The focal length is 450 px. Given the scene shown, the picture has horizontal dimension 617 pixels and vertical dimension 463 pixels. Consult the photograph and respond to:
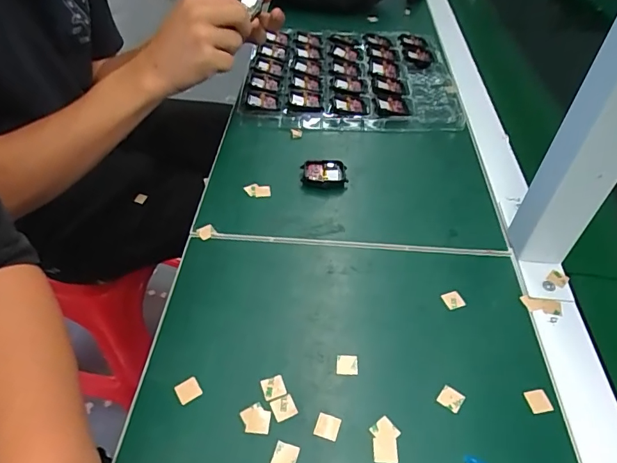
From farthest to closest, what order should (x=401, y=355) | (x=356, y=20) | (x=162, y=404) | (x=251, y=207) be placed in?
(x=356, y=20) → (x=251, y=207) → (x=401, y=355) → (x=162, y=404)

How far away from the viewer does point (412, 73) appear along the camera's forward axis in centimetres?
63.9

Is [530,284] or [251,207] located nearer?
[530,284]

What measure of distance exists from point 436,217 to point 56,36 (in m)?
0.55

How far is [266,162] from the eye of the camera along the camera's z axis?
494 millimetres

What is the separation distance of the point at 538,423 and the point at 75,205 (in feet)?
2.19

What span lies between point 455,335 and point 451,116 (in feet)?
1.00

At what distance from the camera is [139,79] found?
0.48 metres

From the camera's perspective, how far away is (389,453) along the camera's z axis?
0.956ft

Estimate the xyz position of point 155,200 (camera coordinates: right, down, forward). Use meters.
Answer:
(-0.227, -0.046, 0.669)

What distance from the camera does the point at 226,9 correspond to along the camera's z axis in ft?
1.63

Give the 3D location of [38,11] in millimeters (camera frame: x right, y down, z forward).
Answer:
(-338, -276, 569)

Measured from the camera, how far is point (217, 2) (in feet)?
1.59

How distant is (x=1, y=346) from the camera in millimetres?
275

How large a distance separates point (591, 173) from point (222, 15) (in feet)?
1.30

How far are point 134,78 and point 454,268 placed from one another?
15.04 inches

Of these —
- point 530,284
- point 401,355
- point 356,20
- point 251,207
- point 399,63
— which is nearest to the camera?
point 401,355

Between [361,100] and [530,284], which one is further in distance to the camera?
[361,100]

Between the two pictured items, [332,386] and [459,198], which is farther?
[459,198]

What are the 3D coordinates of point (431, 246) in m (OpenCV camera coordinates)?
(0.114, 0.014, 0.419)

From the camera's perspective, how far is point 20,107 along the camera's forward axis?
1.718 feet

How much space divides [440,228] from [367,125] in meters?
0.18

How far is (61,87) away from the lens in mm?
625
